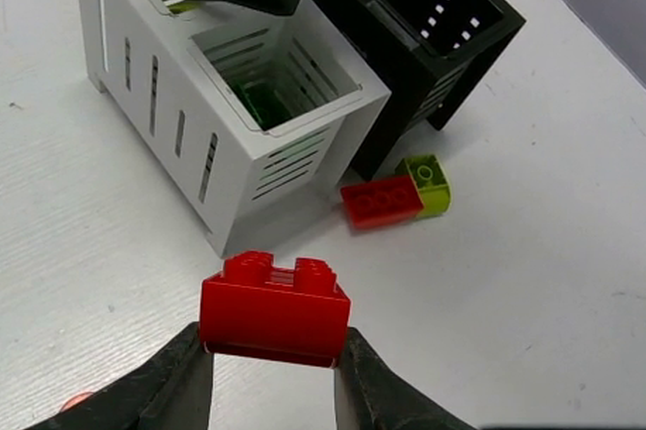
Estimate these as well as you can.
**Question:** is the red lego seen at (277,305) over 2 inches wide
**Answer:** no

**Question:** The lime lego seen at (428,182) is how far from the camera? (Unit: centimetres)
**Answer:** 46.2

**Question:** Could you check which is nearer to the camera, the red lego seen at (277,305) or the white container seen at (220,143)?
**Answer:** red lego

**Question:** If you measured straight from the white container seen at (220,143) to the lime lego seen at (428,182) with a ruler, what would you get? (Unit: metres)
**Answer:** 0.212

